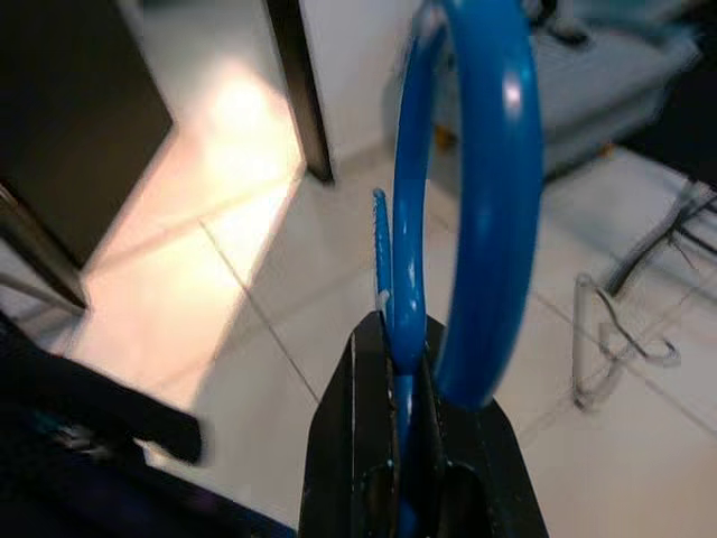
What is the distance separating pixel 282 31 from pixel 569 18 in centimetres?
59.0

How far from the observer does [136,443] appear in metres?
0.355

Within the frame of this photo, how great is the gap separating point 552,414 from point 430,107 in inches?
33.67

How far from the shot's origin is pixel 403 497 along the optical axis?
2.73 inches

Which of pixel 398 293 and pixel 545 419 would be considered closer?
pixel 398 293

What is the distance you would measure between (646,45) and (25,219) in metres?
1.219

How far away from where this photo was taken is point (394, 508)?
6.3cm

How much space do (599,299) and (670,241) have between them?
20.5 cm

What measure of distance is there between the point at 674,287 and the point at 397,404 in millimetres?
1048

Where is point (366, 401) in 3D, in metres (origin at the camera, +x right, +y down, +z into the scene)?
(0.001, 0.022, 0.072)

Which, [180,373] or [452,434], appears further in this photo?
[180,373]

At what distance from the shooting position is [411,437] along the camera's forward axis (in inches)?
2.85

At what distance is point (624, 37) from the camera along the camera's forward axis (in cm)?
86.5

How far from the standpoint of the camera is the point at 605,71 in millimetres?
828

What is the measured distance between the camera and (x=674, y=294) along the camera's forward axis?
0.903m

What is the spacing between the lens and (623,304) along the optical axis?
2.969 ft

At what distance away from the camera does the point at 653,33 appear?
34.48 inches

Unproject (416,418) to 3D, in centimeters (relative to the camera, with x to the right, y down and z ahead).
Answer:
(0.9, 2.6, 7.4)

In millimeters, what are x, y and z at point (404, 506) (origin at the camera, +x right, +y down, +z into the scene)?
(7, 37, 69)

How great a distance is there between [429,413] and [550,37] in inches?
40.83
